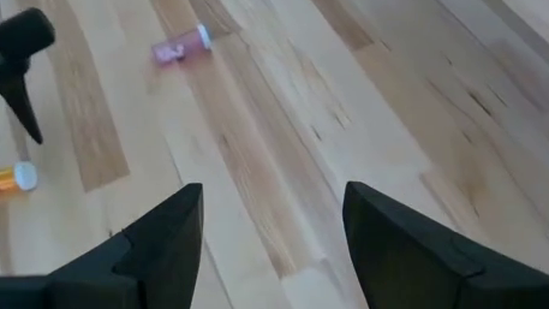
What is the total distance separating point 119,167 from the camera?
1.221 feet

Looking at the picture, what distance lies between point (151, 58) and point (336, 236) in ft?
0.90

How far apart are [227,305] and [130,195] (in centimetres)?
13.5

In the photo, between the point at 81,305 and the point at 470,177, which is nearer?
the point at 81,305

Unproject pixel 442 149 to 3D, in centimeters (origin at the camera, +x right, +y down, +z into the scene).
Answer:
(15.8, -0.5, 38.3)

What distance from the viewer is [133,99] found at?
404mm

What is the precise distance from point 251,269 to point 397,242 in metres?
0.27

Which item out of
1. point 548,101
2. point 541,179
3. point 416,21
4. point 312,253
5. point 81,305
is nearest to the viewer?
point 81,305

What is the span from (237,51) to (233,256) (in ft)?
0.73

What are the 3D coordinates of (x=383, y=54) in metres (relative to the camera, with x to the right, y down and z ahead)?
(0.117, -0.108, 0.428)

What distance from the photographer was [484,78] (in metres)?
0.42

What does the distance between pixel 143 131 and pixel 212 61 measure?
108mm

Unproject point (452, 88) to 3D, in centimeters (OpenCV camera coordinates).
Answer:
(18.1, -6.8, 41.1)

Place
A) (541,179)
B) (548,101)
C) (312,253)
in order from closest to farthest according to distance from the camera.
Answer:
(312,253), (541,179), (548,101)

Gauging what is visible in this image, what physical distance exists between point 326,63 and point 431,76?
0.359 ft

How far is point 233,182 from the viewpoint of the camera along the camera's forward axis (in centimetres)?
36.8

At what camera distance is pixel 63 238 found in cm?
34.4

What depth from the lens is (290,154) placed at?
1.248 ft

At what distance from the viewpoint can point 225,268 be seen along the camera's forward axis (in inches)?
13.26

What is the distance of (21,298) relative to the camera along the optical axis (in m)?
0.03

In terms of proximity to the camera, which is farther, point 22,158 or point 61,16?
point 61,16

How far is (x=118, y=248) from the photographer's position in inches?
2.61

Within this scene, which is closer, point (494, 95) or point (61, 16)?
point (494, 95)
